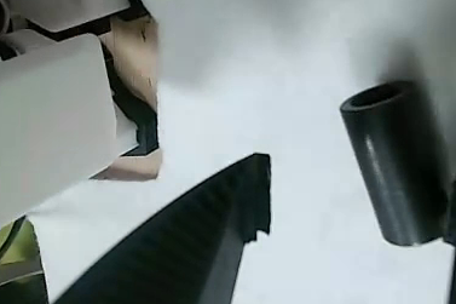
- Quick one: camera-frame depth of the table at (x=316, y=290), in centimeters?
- About 17.7 centimeters.
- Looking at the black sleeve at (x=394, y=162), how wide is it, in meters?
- About 0.020 meters.
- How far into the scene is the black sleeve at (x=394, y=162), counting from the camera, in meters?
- About 0.128 meters.
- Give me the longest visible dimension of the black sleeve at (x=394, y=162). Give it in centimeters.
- About 3.9 centimeters.
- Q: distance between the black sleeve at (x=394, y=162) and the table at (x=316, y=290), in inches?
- About 2.8 inches.
